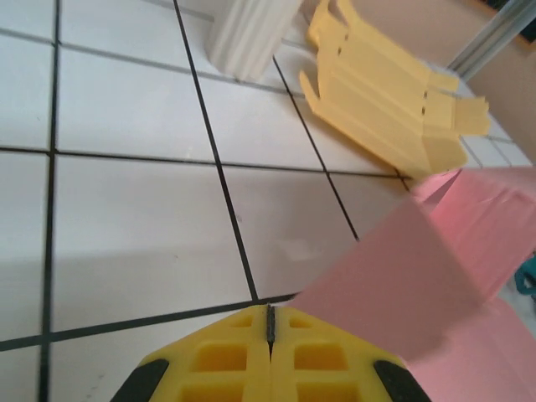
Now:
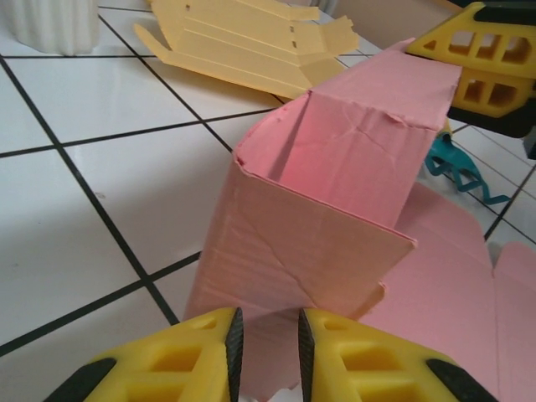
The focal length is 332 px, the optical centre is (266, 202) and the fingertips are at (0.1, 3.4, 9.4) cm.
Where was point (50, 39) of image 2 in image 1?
[233, 64]
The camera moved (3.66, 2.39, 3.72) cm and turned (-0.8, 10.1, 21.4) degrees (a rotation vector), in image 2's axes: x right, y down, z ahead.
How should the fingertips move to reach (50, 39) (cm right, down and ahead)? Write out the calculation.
In image 1: (233, 64)
Lens distortion: small
Without the rotation = (233, 64) rotated by (0.8, -10.1, -21.4) degrees = (121, 86)
Parallax in x = 121 - 50 = 71 px
Pixels from centre = 121 - 266 = -145 px
Depth = (focal length * move right - pixels from centre * move ahead) / parallax = (332 * 3.66 - (-145) * 3.72) / 71 = (1215.12 - (-539.4)) / 71 = 1754.52 / 71 = 24.7 cm
Right of the camera: about -16.2 cm
Down from the camera: about -12.3 cm
From the fingertips = (right, down, depth) - fingertips = (-16.2, -12.3, 24.7) - (0.1, 3.4, 9.4) = (-16.3, -15.7, 15.3) cm
Is that point where the fingertips would close? no
